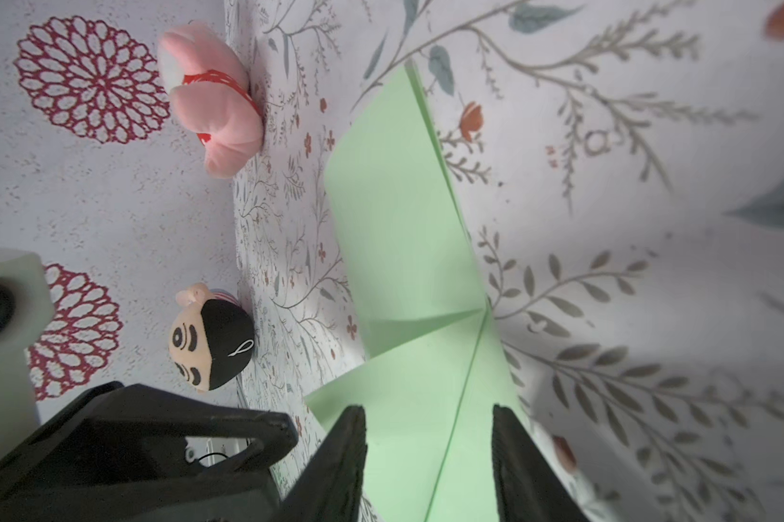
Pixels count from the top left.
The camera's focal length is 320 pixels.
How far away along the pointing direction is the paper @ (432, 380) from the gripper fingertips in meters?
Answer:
0.034 metres
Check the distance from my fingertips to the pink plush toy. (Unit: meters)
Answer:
0.387 metres
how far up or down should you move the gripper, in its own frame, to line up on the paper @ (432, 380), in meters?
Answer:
Down 0.021 metres
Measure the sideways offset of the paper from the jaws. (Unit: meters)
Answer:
Right 0.003 metres
